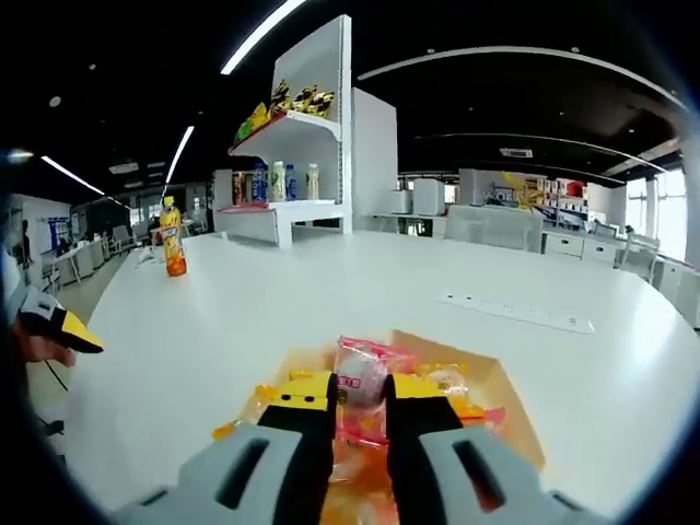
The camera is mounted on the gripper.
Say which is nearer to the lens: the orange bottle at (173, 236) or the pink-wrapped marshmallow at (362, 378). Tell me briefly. Going with the pink-wrapped marshmallow.
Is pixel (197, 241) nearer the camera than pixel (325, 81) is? no
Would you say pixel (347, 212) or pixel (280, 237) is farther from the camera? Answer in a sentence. I'd go with pixel (347, 212).
